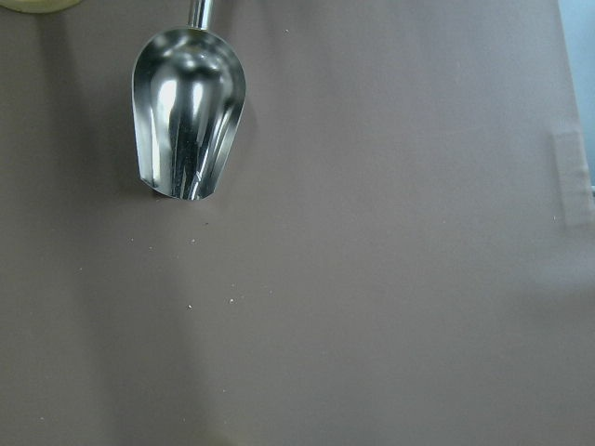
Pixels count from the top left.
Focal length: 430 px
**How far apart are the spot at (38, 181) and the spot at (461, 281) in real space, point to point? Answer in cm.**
41.5

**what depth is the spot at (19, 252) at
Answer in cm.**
39.7

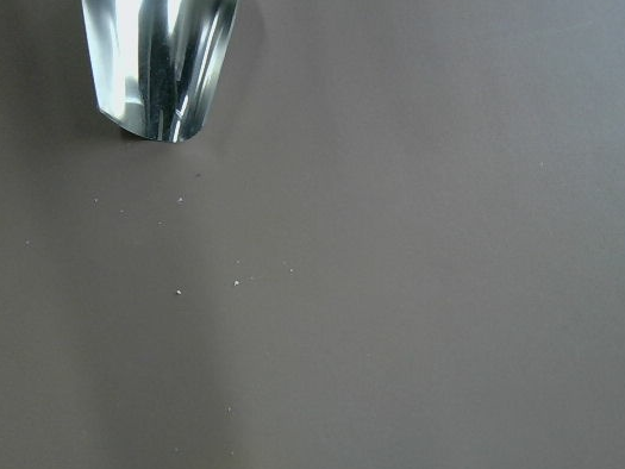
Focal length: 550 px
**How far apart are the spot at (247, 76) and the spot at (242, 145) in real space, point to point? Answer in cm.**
4.6

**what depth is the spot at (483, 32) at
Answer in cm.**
35.9

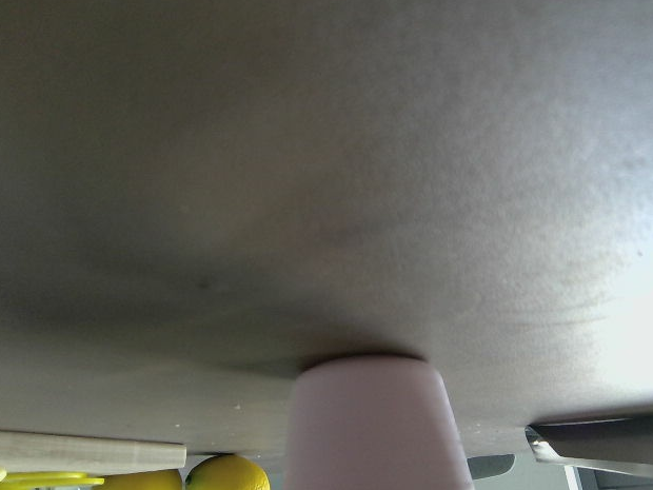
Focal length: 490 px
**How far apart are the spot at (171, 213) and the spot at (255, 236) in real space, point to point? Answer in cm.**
1.6

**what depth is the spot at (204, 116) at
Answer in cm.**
6.1

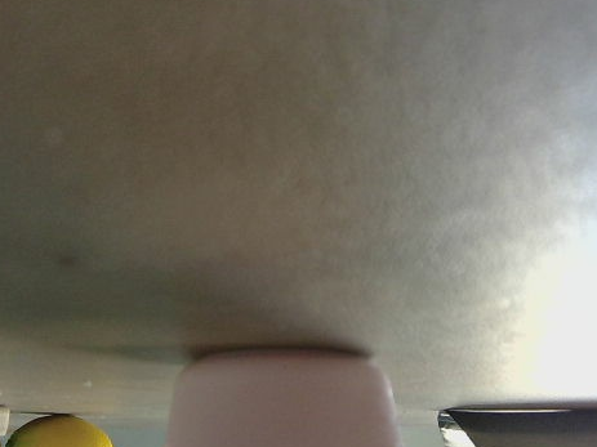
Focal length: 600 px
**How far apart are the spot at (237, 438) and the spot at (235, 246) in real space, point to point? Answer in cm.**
7.9

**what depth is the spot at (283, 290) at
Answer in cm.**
8.8

